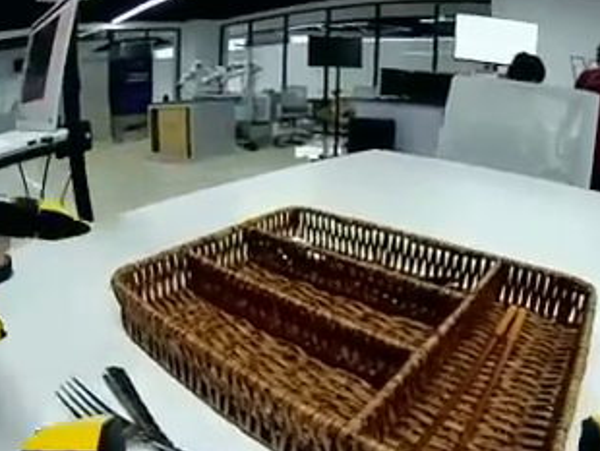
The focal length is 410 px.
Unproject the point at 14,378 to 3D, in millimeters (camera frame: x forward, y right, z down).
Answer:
(263, -243, 120)

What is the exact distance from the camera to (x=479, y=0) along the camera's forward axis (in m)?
3.92

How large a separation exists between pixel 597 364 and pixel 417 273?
0.20m

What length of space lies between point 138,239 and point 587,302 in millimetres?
538

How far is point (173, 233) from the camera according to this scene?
0.57m

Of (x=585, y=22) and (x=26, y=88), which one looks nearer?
(x=26, y=88)

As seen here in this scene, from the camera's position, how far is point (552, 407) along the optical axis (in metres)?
0.22

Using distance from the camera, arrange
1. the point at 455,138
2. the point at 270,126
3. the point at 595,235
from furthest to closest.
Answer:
the point at 270,126
the point at 455,138
the point at 595,235

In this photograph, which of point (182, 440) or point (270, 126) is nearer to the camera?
point (182, 440)

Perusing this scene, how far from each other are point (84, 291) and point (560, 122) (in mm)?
1064

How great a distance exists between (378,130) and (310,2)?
98.26 inches

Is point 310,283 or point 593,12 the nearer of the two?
point 310,283

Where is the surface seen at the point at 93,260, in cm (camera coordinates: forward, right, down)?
(48.8, -27.1, 4.1)

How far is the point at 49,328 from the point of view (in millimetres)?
338

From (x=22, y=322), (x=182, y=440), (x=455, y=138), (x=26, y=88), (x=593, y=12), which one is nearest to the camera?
(x=182, y=440)

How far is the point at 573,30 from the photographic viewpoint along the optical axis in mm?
3101

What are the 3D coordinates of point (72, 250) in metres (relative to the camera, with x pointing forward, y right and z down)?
(0.519, -0.325, 0.031)

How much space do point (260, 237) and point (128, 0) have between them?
5.97m

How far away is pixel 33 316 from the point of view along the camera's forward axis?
1.165 ft

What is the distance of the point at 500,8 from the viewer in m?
3.57

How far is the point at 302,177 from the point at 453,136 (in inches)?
18.75

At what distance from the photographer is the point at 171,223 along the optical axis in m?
0.60

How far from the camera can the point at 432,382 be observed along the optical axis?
25.6 cm
